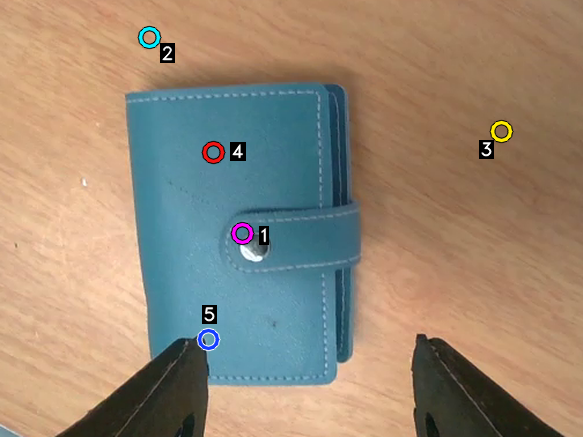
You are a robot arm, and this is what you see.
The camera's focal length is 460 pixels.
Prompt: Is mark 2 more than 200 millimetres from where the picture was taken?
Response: no

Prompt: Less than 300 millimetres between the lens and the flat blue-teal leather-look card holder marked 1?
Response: yes

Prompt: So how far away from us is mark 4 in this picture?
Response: 150 millimetres

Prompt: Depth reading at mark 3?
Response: 164 millimetres

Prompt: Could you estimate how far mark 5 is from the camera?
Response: 161 millimetres

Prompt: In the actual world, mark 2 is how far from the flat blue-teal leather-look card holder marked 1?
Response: 83 millimetres

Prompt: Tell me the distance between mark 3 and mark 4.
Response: 105 millimetres

